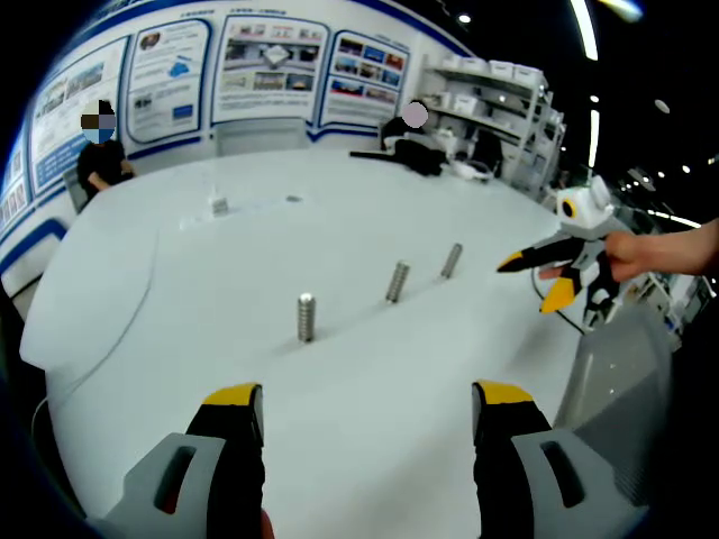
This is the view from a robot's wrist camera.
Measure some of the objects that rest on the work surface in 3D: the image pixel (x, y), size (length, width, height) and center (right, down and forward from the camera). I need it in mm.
silver metal spring: [306, 302], [14, 10, 58], [-49, 49, 211] mm

